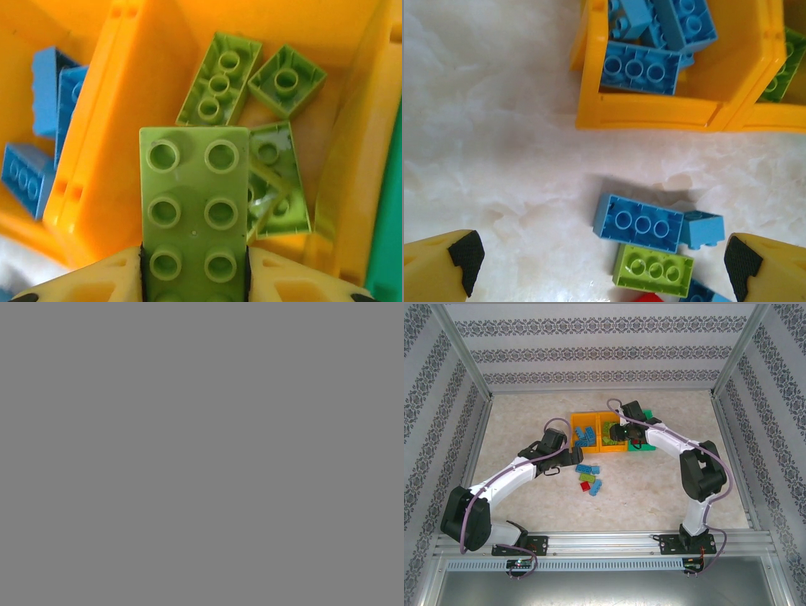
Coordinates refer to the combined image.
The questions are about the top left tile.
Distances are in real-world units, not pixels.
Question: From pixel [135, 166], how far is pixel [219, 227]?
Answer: ~3.8 inches

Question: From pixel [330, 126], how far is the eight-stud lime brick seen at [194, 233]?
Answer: ~5.1 inches

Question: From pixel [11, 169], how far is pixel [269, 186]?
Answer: ~7.2 inches

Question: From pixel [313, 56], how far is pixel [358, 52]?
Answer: ~1.3 inches

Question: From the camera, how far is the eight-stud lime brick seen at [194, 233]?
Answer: Around 3.2 inches.

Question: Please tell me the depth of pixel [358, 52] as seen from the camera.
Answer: 5.6 inches or so.

